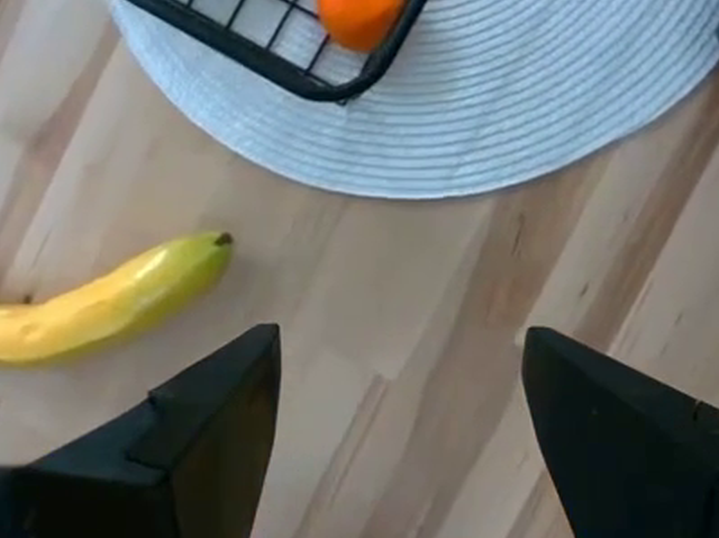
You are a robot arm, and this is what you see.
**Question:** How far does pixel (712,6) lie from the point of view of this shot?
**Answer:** about 286 mm

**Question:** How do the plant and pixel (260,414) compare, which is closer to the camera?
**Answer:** not in frame

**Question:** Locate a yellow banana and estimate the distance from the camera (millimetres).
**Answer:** (53,304), 298 mm

